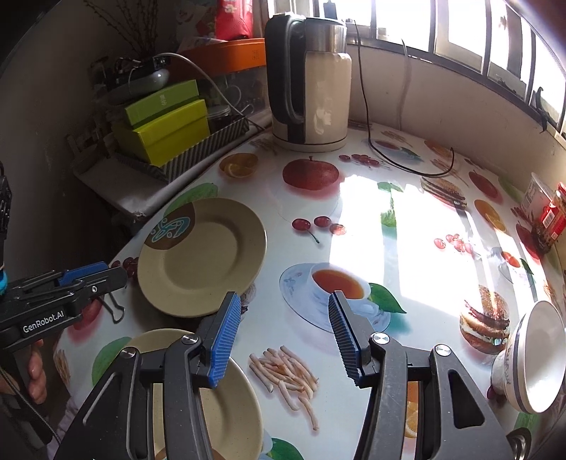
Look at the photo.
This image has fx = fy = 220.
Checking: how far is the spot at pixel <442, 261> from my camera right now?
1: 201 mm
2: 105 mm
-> 1
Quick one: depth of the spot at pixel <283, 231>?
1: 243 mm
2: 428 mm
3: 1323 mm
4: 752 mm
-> 1
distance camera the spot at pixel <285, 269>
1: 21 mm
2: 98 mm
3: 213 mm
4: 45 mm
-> 3
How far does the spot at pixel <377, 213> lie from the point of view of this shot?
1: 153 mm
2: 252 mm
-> 2
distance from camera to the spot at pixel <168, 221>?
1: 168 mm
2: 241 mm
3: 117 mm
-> 2
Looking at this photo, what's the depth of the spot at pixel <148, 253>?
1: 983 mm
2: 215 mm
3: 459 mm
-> 2
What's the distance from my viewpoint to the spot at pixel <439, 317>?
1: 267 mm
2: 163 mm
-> 2
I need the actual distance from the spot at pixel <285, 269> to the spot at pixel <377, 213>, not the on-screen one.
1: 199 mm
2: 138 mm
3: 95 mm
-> 2
